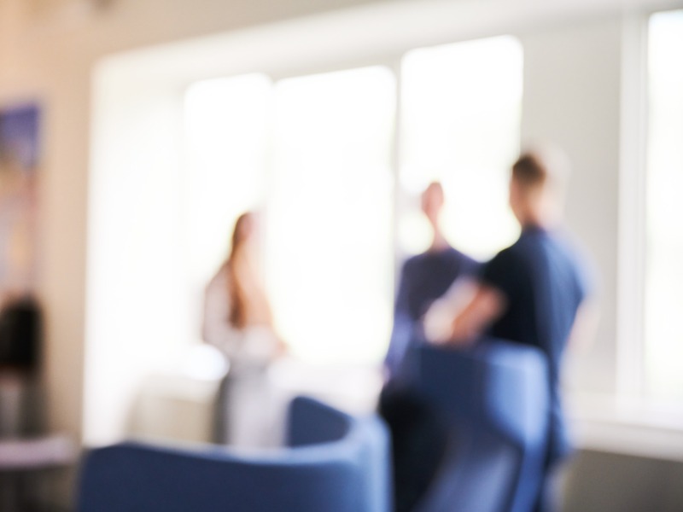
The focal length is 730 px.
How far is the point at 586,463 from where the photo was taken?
3.04m

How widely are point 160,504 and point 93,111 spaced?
3.52 metres

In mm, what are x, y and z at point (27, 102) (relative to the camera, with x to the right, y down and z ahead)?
(-1958, -956, 4535)

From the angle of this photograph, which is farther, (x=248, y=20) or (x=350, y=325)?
(x=350, y=325)

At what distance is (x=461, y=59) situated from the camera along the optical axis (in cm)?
373

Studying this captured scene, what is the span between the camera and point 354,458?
3.52ft

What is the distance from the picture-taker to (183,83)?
4.68 meters

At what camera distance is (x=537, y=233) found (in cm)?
225

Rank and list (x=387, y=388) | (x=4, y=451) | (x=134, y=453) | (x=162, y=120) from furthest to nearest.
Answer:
(x=162, y=120) > (x=4, y=451) > (x=387, y=388) > (x=134, y=453)

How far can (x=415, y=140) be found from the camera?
3.93 metres

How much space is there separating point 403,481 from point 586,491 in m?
0.77

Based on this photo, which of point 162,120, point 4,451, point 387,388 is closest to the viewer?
point 387,388

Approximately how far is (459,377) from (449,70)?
246 cm

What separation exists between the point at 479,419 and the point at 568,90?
217 cm

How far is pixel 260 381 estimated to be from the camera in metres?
3.34

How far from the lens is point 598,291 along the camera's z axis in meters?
3.24

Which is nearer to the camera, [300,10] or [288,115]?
[300,10]

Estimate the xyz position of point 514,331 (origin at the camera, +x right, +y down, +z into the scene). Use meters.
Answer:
(0.52, 0.23, 2.19)

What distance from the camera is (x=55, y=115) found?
14.2ft

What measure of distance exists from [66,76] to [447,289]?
2.60 m

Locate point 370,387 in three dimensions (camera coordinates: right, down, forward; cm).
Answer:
(16, 73, 400)

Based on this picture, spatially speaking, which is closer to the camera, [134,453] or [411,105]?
[134,453]

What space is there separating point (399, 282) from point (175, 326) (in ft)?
5.98
